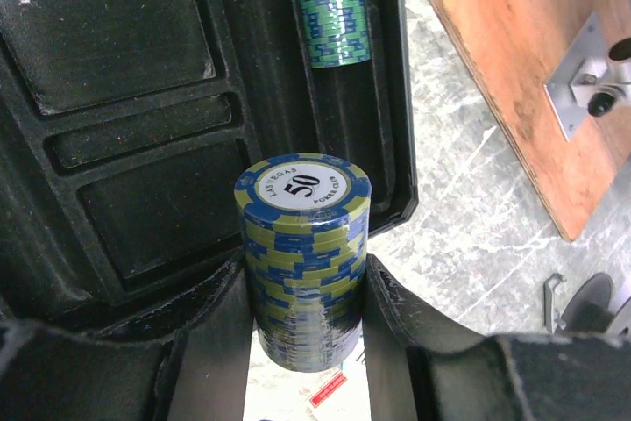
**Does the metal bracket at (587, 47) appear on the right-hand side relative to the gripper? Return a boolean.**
True

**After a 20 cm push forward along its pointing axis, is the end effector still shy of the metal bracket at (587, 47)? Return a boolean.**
True

